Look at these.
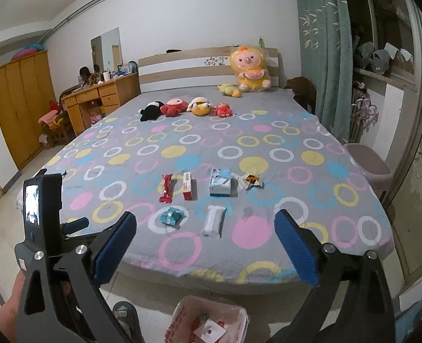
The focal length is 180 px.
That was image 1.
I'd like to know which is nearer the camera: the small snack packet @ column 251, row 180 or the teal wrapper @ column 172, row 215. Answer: the teal wrapper
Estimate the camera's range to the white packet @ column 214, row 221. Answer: 0.437 m
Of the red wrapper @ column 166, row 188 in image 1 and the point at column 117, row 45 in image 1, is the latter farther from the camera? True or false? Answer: true
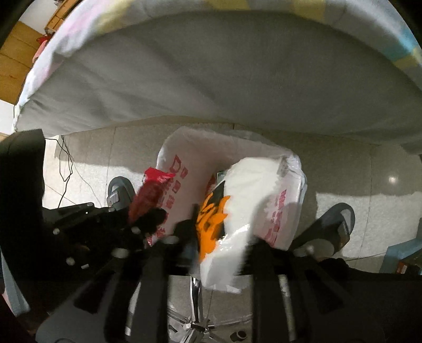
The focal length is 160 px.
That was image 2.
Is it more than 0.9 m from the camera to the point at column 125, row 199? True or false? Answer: false
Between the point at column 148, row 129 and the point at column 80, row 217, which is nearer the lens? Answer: the point at column 80, row 217
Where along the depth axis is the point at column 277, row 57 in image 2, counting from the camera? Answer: 0.093 m
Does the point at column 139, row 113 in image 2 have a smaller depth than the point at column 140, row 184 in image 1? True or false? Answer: true
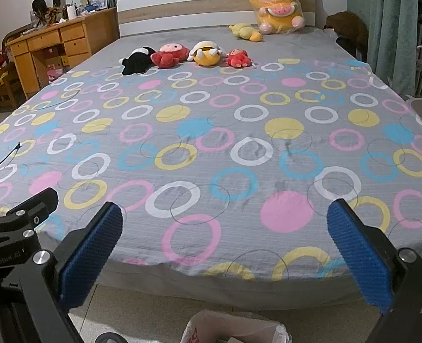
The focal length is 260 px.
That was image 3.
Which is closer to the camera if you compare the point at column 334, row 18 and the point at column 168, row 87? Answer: the point at column 168, row 87
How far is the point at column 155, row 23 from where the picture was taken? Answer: 1.960 m
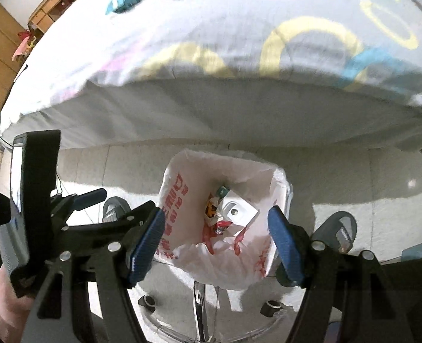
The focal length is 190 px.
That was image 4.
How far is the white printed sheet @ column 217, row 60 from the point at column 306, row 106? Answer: 0.120 m
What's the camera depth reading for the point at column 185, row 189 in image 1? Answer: 0.522 m
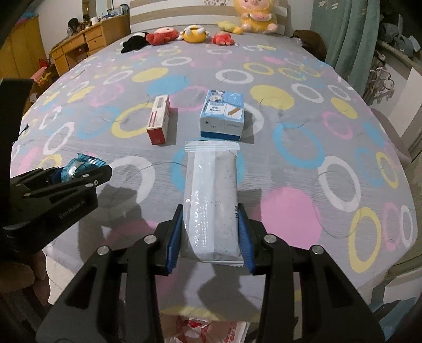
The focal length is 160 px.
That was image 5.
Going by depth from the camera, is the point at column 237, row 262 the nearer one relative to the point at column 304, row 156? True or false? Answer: true
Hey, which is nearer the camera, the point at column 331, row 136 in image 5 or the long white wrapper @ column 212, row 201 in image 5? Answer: the long white wrapper @ column 212, row 201 in image 5
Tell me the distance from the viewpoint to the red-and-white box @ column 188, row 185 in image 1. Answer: 0.531 m
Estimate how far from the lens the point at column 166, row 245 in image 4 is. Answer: 0.349 m
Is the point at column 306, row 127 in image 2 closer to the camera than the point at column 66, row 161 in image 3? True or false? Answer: true
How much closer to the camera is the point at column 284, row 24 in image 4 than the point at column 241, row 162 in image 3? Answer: 0.479 m
